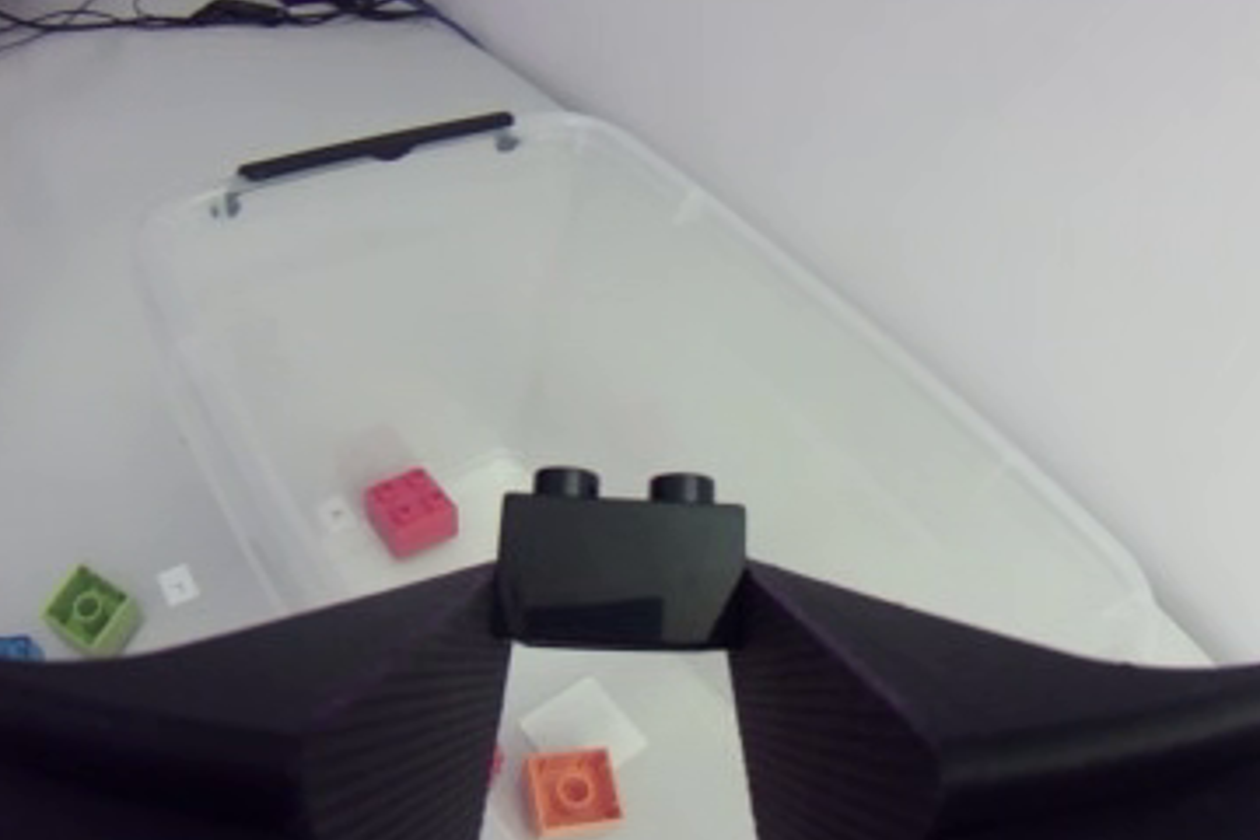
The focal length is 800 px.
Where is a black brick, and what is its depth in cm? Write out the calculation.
Pixel: (624, 540)
Edges: (500, 554), (744, 568)
Size in pixels = sqrt((744 - 500)**2 + (568 - 554)**2) = 244 px
True size ~ 3.1 cm
Depth = focal length * true size / size in pixels = 800 * 3.1 / 244 = 10.2 cm
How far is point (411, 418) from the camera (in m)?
0.338
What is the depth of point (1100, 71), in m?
0.381
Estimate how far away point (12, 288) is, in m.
0.395
